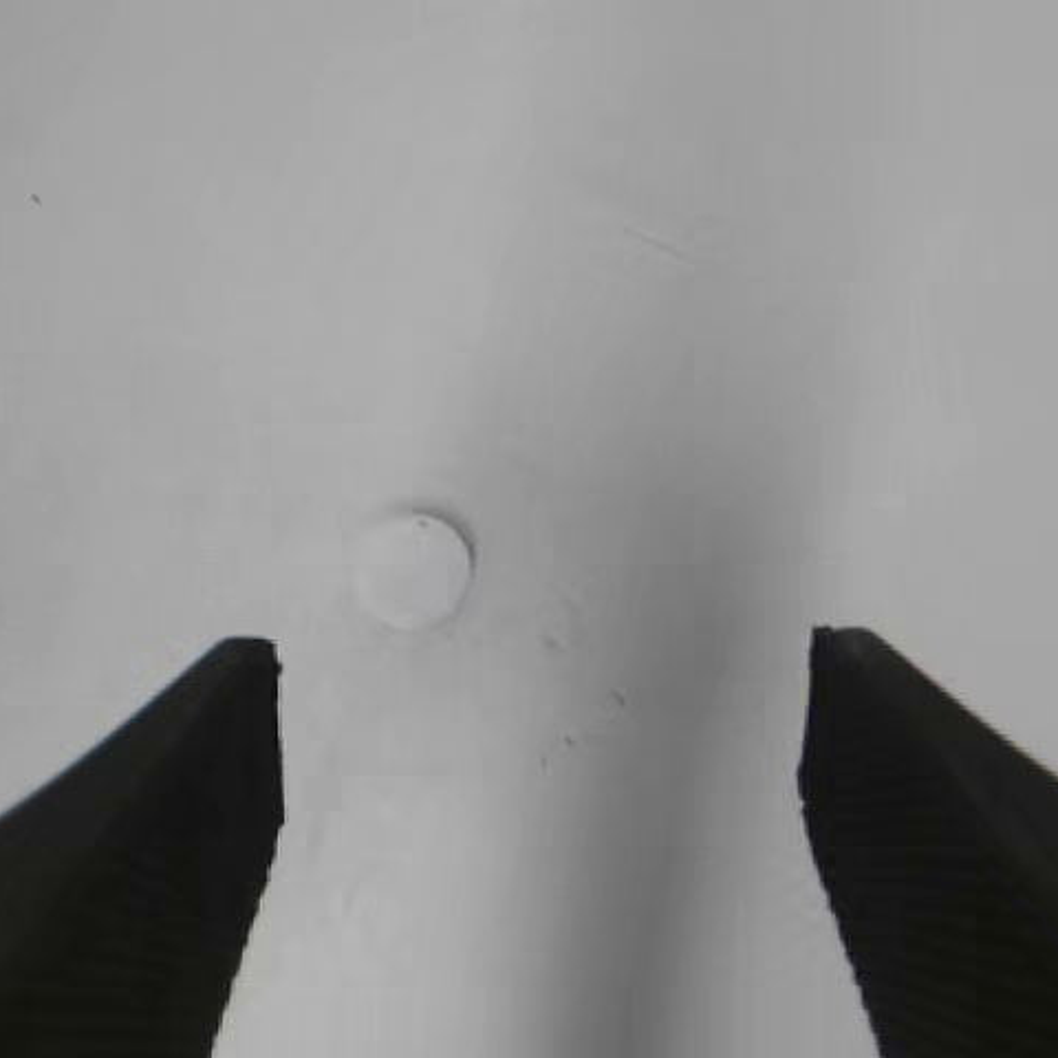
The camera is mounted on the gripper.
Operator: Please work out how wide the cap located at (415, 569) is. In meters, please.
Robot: I'd put it at 0.040 meters.
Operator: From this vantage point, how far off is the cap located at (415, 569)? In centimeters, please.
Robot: I'd estimate 36.1 centimeters.
